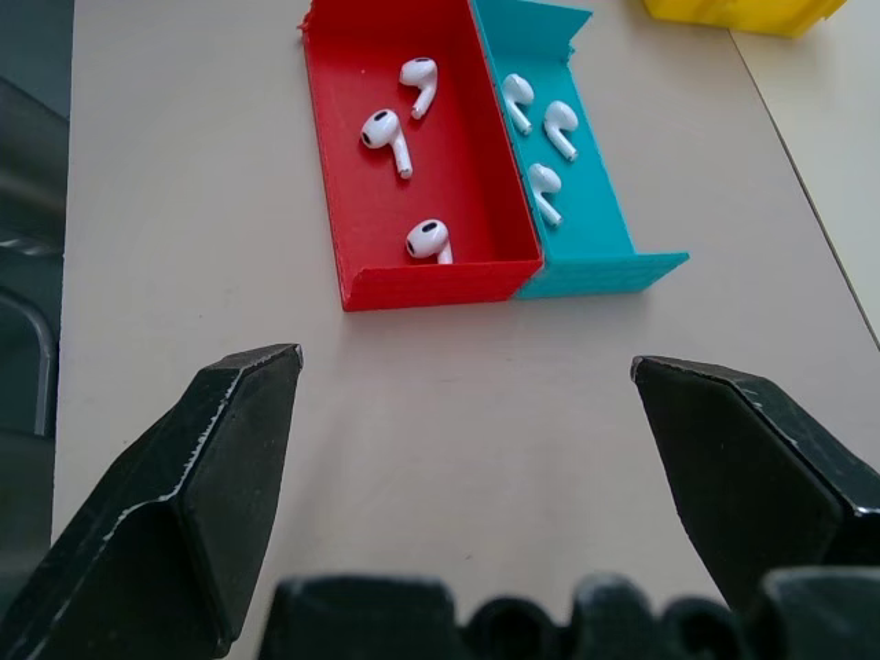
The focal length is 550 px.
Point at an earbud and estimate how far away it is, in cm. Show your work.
Pixel: (382, 131)
Opposite edges: (369, 118), (409, 155)
Size in pixels = sqrt((409 - 369)^2 + (155 - 118)^2) = 54 px
Real size ≈ 2.3 cm
Distance = focal length * real size / size in pixels = 550 * 2.3 / 54 = 23.4 cm
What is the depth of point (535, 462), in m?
0.207
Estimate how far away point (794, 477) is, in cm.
6.4
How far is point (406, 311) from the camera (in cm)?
21.8
